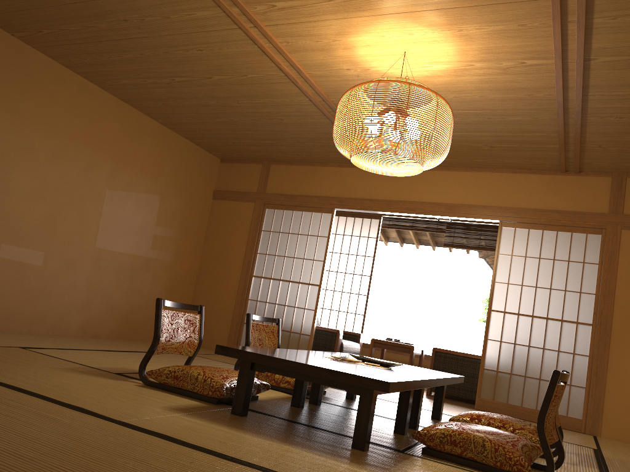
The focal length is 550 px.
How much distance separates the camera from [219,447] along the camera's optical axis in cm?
222

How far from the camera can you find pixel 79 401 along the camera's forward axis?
103 inches

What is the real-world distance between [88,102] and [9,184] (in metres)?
1.17

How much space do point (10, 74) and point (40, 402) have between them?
3391mm

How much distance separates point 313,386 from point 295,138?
306 centimetres

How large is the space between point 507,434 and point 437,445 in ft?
1.42

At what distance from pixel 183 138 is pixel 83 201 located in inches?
65.3

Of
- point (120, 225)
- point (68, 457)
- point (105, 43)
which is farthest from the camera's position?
point (120, 225)

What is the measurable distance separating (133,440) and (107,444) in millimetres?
128

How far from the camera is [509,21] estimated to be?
10.6ft

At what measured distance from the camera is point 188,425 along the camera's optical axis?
252 cm

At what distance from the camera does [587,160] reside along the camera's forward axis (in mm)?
5122

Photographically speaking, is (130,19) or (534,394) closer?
(130,19)

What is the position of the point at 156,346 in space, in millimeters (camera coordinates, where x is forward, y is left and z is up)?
(3444, 1000, -628)

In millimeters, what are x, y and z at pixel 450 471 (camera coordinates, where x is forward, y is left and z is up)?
(2533, -630, -1045)

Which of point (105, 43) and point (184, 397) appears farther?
point (105, 43)

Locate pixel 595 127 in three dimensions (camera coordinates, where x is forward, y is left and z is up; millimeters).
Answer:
(4413, -2267, 967)

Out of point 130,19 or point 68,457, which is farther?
point 130,19

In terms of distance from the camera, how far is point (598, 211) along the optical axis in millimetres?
5316

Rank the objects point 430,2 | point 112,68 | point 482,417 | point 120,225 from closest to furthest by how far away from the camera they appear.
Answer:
point 430,2 → point 482,417 → point 112,68 → point 120,225

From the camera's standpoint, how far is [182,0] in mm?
3617

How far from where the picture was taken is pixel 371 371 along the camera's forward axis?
2999mm

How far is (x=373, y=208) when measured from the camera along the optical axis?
6.31 metres
